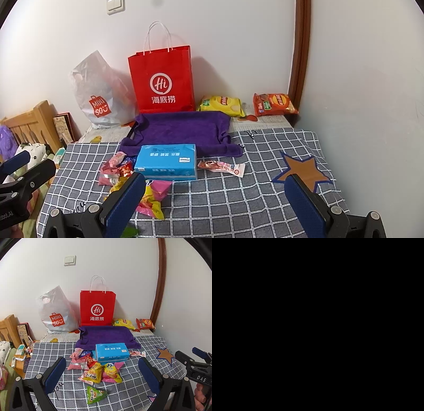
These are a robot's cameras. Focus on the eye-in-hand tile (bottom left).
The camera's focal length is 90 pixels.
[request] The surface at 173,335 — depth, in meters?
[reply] I'd say 0.558 meters.
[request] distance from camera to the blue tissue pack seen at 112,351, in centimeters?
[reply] 37.9 centimeters from the camera.
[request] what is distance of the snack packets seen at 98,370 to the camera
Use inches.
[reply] The depth is 10.8 inches.
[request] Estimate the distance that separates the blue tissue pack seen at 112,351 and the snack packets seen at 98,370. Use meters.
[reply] About 0.125 meters apart.
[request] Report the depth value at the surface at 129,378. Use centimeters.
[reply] That's 30.4 centimeters.
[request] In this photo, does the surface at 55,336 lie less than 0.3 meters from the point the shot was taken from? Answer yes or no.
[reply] no
